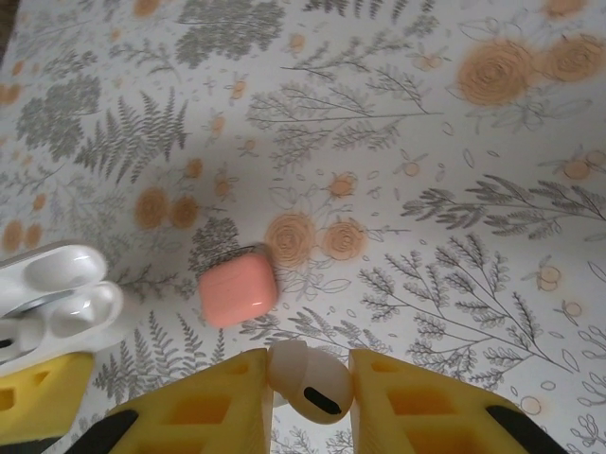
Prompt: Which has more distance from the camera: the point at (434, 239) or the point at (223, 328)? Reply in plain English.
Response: The point at (223, 328) is deeper.

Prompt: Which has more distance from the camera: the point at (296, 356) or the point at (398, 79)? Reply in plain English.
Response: The point at (398, 79) is deeper.

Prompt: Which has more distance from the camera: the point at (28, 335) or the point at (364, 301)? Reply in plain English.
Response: The point at (364, 301) is deeper.

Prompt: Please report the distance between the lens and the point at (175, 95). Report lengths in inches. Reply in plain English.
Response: Depth: 13.8 inches.

